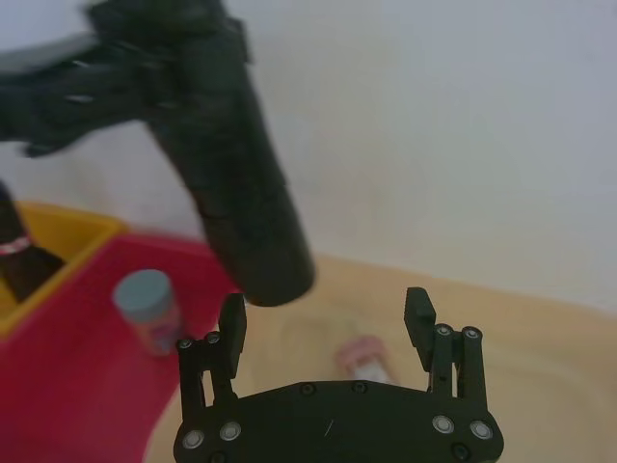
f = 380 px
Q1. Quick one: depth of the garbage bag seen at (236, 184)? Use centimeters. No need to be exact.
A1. ~16 cm

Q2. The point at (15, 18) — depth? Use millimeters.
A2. ~331 mm

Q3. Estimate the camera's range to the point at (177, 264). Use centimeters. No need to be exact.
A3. ~43 cm

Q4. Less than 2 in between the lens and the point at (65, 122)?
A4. nope

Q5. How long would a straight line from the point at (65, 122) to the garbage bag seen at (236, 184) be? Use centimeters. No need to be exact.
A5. ~6 cm

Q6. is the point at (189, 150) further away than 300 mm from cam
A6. nope

